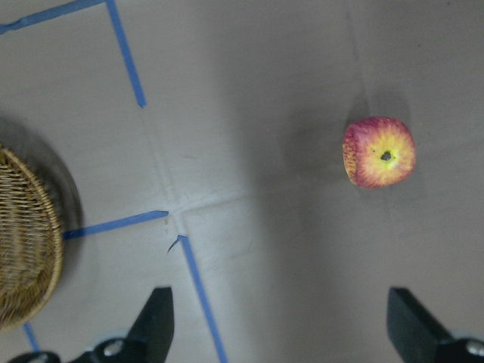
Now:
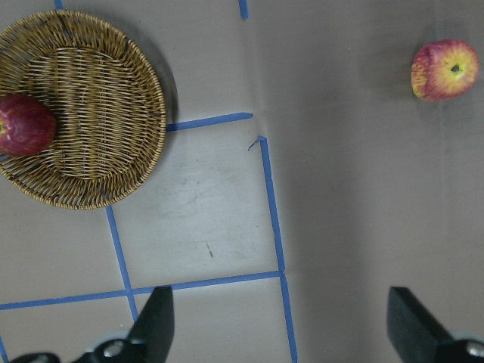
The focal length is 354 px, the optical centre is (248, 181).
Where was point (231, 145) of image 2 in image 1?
[148, 247]
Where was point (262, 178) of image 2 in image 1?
[189, 280]
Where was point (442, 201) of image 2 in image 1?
hidden
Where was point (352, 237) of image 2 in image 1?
[302, 339]
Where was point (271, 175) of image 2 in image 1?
[199, 277]
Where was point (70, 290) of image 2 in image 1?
out of view
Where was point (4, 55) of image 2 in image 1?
out of view
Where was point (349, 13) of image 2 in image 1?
[263, 91]
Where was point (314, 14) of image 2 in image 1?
[222, 96]
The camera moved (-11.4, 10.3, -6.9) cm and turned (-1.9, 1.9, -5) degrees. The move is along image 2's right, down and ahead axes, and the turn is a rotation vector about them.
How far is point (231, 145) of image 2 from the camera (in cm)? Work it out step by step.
Same point in image 1: (148, 247)
Lens distortion: small
Corrected for the turn = (148, 247) rotated by (1.9, -1.9, 5) degrees = (131, 226)
Parallax in x = 131 - 231 = -100 px
Pixels from centre = 131 - 248 = -117 px
Depth = (focal length × move right - pixels from centre × move ahead) / parallax = (354 × (-11.4) - (-117) × (-6.9)) / (-100) = (-4035.6 - 807.3) / (-100) = -4842.9 / (-100) = 48.4 cm
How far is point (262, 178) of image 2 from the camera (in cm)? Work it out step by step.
Same point in image 1: (189, 280)
Lens distortion: small
Corrected for the turn = (189, 280) rotated by (1.9, -1.9, 5) degrees = (170, 262)
Parallax in x = 170 - 262 = -92 px
Pixels from centre = 170 - 248 = -78 px
Depth = (focal length × move right - pixels from centre × move ahead) / parallax = (354 × (-11.4) - (-78) × (-6.9)) / (-92) = (-4035.6 - 538.2) / (-92) = -4573.8 / (-92) = 49.7 cm
